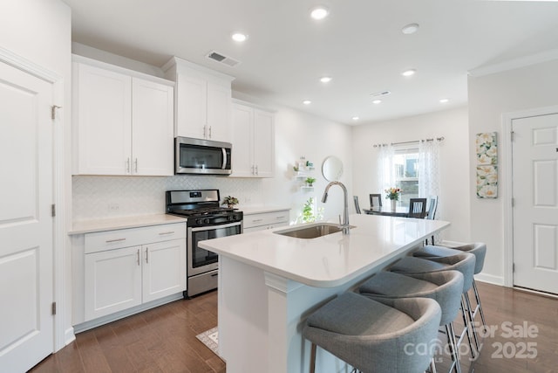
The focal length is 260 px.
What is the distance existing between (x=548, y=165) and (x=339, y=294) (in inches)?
128

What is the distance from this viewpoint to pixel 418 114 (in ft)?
18.4

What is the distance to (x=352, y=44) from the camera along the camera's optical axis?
2779 mm

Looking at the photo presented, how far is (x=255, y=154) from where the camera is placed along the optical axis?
4.02 metres

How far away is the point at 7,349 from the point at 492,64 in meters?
5.37

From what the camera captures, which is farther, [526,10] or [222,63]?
[222,63]

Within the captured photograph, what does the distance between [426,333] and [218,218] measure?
256 centimetres

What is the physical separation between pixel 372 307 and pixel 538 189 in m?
3.19

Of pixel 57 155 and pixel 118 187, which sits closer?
pixel 57 155

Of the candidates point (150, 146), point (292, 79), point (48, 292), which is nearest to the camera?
point (48, 292)

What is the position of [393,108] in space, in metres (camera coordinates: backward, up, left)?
(-5.18, 1.54, -2.28)

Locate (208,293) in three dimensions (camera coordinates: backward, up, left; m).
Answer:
(-3.14, -1.30, 0.85)

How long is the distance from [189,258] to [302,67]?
2708 mm

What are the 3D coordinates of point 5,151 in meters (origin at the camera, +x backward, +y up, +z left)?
(-1.74, 0.23, 1.83)

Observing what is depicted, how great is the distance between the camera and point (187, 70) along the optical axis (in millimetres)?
3148

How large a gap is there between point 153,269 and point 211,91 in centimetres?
224

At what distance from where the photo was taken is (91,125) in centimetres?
251

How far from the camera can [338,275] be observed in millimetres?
1085

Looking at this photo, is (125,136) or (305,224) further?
(125,136)

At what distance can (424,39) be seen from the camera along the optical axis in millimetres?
2695

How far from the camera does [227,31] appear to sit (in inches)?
101

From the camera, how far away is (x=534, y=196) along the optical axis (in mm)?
3123

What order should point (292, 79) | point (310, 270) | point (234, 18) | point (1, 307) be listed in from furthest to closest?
point (292, 79)
point (234, 18)
point (1, 307)
point (310, 270)
